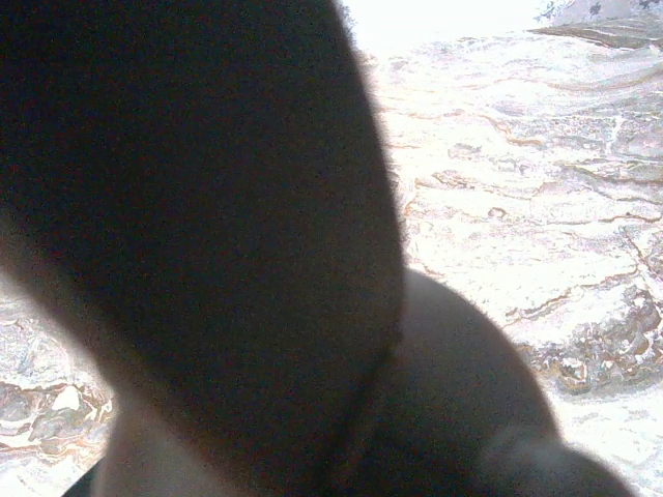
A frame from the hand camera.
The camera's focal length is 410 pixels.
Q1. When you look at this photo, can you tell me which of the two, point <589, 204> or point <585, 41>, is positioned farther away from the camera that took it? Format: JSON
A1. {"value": "point <585, 41>"}

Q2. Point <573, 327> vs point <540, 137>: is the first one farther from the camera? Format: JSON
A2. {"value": false}

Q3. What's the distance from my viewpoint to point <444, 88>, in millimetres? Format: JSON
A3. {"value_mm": 440}

